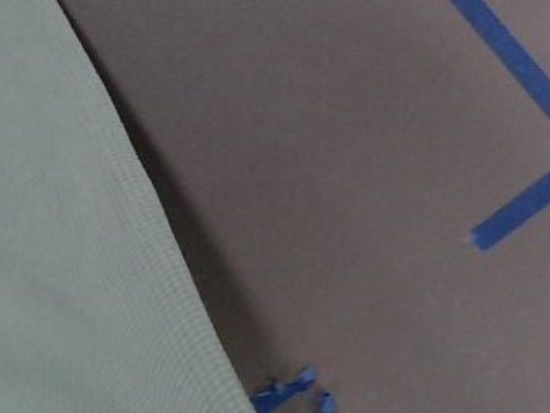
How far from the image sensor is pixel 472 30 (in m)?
0.31

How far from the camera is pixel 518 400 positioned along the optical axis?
1.020 feet

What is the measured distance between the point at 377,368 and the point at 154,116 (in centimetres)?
14.1

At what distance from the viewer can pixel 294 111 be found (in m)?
0.32

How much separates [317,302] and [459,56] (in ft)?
0.38

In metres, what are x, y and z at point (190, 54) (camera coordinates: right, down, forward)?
(-0.037, -0.066, 0.322)

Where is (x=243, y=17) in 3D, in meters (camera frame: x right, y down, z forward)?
(-0.013, -0.081, 0.319)

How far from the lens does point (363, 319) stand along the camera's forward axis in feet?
1.04

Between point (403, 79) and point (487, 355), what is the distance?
0.381ft

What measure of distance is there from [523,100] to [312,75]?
0.09m

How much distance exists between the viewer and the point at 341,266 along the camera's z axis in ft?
1.04

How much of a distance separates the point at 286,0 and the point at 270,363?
0.15m

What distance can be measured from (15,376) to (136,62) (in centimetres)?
14.0

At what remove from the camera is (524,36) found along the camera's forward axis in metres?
0.31

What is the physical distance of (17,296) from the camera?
1.016 feet

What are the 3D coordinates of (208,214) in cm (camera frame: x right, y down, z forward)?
(-2.9, 0.3, 32.3)

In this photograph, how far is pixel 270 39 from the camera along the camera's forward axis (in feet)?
1.04

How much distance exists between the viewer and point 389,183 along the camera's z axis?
31.4 cm
